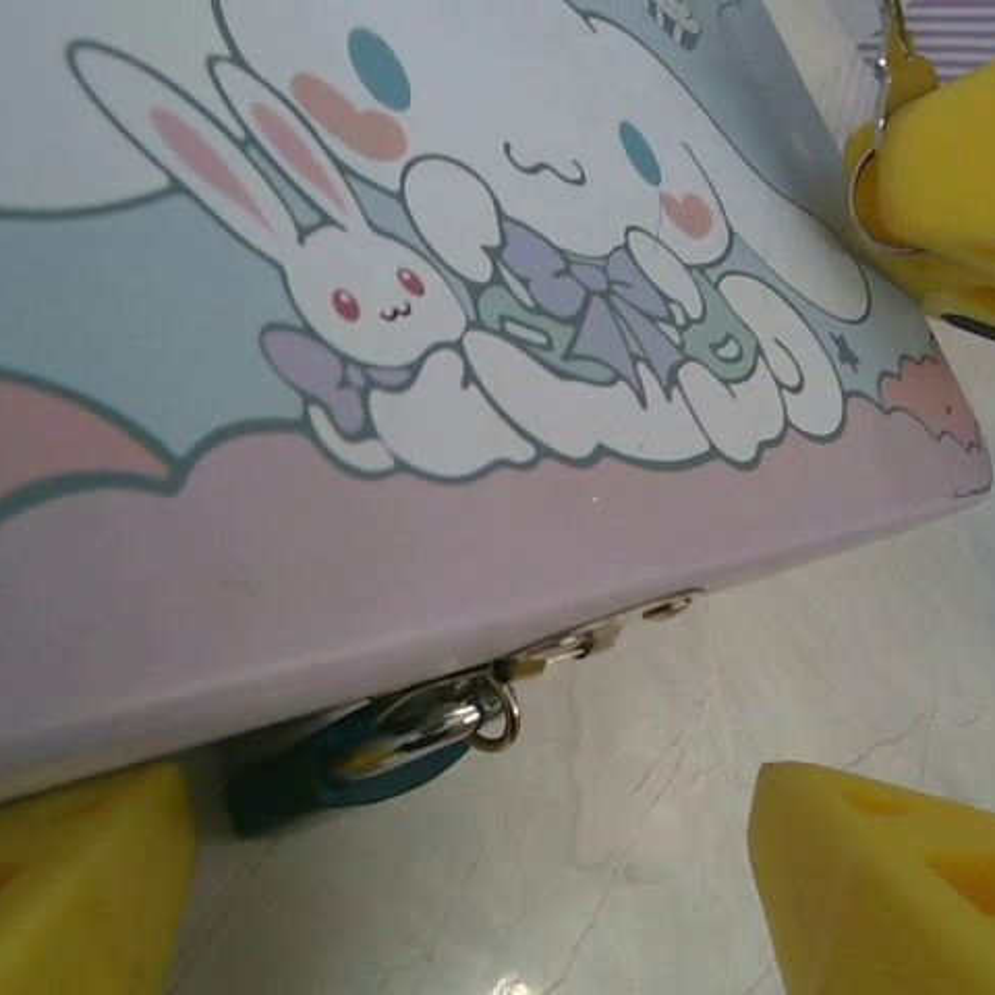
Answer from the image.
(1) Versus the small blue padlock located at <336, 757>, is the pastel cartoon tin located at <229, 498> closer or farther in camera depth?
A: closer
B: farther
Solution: A
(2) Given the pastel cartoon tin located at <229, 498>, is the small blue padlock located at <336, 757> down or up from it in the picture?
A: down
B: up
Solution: A
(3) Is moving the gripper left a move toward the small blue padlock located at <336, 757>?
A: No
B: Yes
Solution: B
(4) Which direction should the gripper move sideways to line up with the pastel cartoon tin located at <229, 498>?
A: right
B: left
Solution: B
